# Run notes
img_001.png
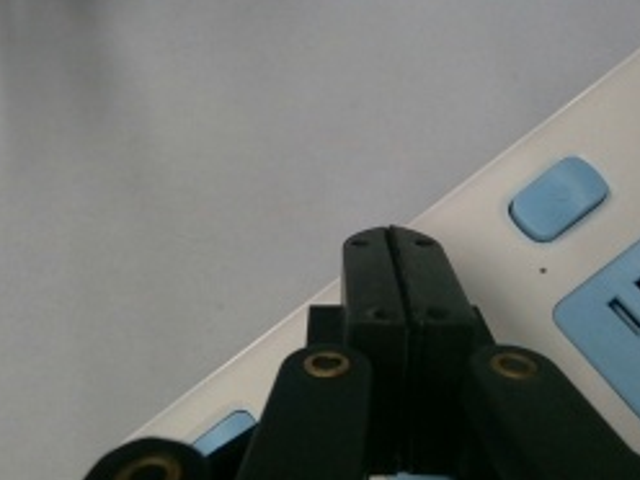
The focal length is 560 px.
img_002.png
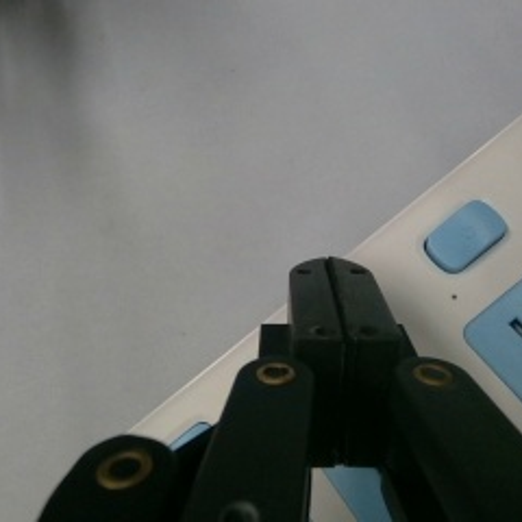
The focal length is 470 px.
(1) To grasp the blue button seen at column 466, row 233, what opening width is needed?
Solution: Around 12 millimeters.
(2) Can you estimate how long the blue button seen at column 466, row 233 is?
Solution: Around 19 millimeters.
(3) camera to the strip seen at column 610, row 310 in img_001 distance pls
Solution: Around 102 millimeters.
